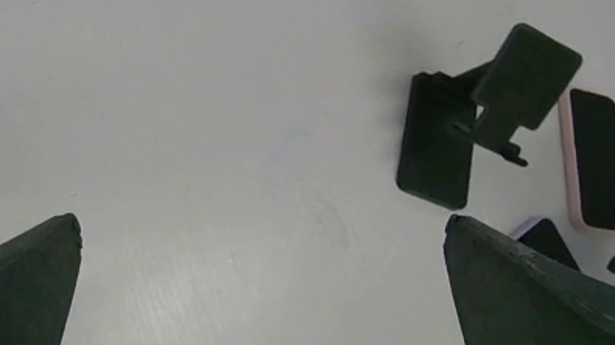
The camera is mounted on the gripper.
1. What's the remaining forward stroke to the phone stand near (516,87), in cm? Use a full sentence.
Depth-wise, along the approach, the phone stand near (516,87) lies in front of the fingers by 25.2 centimeters.
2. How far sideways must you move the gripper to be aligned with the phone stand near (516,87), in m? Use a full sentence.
The off-center distance of the phone stand near (516,87) from the gripper centerline is 0.189 meters right.
